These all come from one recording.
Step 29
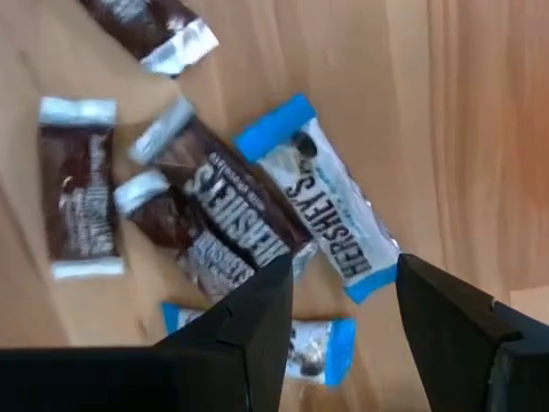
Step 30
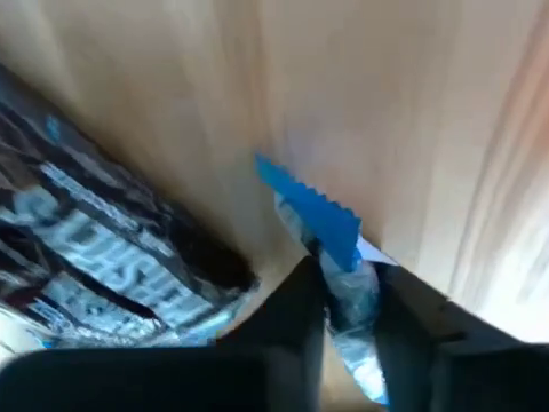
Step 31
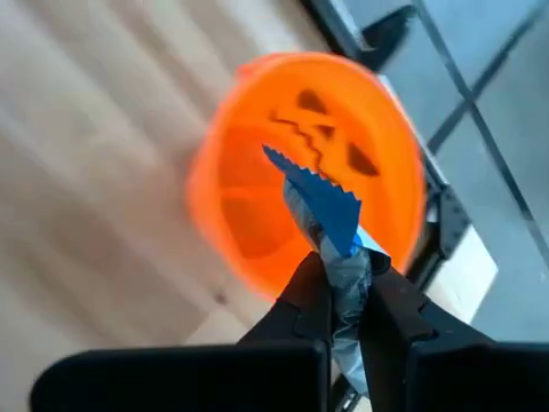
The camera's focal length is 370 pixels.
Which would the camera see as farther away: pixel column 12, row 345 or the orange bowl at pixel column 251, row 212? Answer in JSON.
{"answer": "orange bowl at pixel column 251, row 212"}
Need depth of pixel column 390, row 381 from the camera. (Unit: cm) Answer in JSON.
{"answer_cm": 6.5}
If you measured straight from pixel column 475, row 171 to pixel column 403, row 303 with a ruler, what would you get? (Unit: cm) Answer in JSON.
{"answer_cm": 218.6}
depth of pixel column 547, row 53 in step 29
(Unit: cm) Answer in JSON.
{"answer_cm": 14.3}
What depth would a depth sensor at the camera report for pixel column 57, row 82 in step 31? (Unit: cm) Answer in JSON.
{"answer_cm": 25.9}
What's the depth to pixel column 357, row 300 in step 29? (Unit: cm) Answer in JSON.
{"answer_cm": 17.9}
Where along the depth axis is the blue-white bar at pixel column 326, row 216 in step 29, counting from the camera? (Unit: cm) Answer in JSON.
{"answer_cm": 16.5}
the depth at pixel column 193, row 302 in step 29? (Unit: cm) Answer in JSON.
{"answer_cm": 18.9}
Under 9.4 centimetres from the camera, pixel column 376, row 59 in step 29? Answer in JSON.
{"answer": false}
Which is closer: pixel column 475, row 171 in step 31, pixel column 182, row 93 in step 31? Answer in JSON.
{"answer": "pixel column 182, row 93 in step 31"}
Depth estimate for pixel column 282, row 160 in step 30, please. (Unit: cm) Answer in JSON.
{"answer_cm": 8.6}
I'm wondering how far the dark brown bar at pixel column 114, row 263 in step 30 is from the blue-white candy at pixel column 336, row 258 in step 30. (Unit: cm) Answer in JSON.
{"answer_cm": 5.1}
